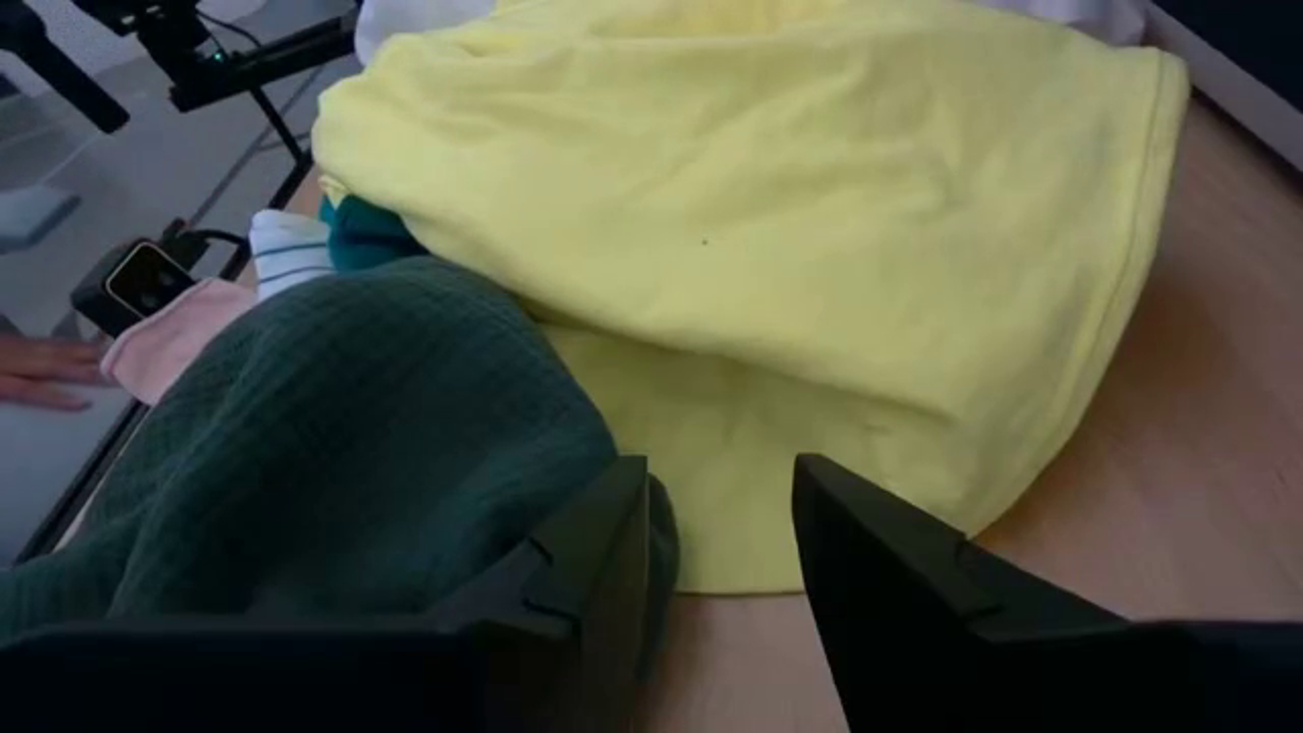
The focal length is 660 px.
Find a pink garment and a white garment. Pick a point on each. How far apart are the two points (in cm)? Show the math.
Pink garment: pixel (159, 345), depth ~ 34.8 cm
White garment: pixel (288, 235), depth ~ 32.5 cm
Offset in the image plane ~ 9.8 cm
Depth offset = 34.8 - 32.5 = 2.3 cm
Distance = sqrt(offset in the image plane**2 + depth offset**2) = sqrt(9.8**2 + 2.3**2) = 10.1 cm
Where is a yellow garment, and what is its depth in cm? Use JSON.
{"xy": [807, 200], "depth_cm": 20.1}
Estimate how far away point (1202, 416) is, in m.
0.18
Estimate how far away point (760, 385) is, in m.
0.21
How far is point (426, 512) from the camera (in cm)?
17.4
